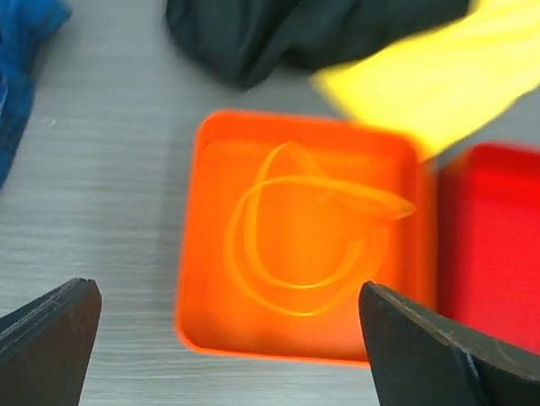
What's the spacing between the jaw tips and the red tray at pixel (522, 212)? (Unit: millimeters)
Around 369 mm, I'd say.
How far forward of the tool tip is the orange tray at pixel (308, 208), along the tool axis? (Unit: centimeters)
About 19.1 cm.
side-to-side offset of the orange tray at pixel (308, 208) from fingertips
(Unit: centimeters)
6.6 cm to the right, approximately.
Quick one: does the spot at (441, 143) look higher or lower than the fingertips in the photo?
The spot at (441, 143) is higher in the photo.
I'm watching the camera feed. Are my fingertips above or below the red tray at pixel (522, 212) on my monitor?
The fingertips appear below the red tray at pixel (522, 212) in the 2D image.
